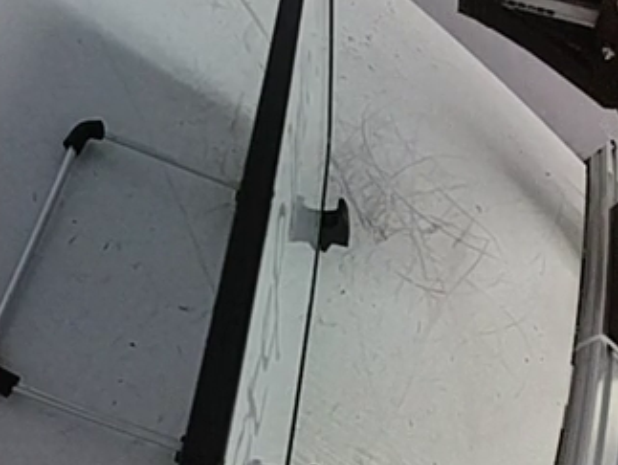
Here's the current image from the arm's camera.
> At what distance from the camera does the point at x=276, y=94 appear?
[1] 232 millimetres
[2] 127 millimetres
2
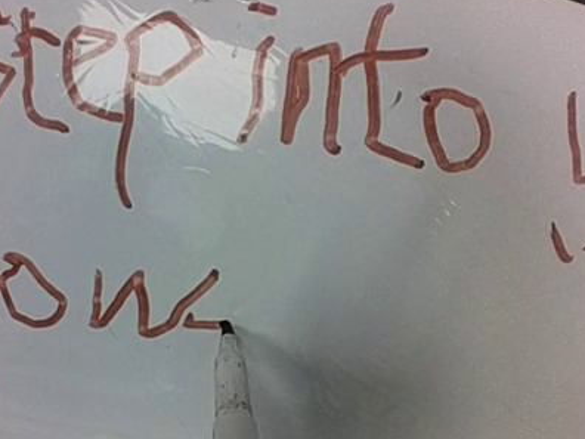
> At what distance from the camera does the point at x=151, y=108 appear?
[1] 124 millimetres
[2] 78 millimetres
1
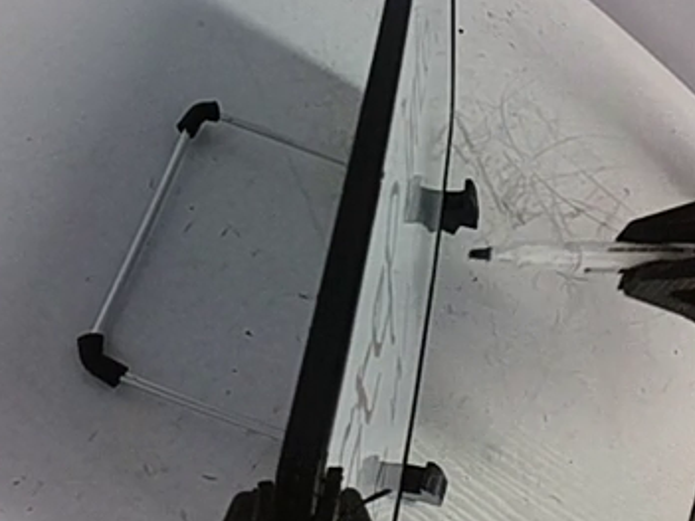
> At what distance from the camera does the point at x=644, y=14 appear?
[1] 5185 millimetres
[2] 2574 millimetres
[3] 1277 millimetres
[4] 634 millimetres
4
